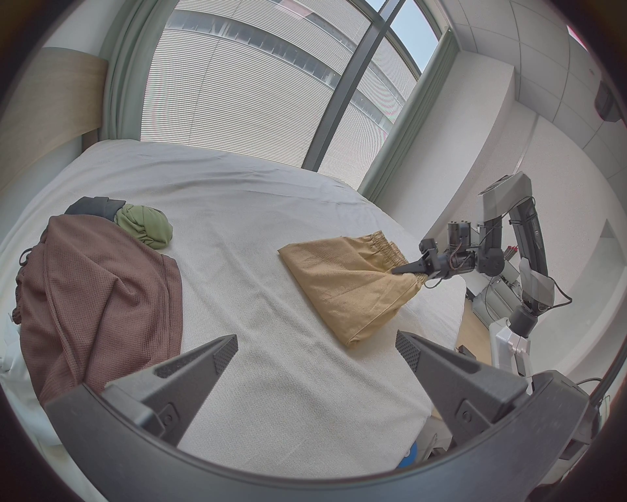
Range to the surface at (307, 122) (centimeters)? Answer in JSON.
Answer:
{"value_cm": 122}
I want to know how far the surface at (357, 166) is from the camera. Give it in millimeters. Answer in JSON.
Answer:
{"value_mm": 1713}
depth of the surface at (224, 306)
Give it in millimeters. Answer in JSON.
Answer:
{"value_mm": 234}
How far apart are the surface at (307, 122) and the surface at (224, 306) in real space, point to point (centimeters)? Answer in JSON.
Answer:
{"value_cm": 154}
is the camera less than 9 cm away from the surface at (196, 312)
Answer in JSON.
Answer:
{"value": false}
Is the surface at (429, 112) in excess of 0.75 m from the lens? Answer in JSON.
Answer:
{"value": true}
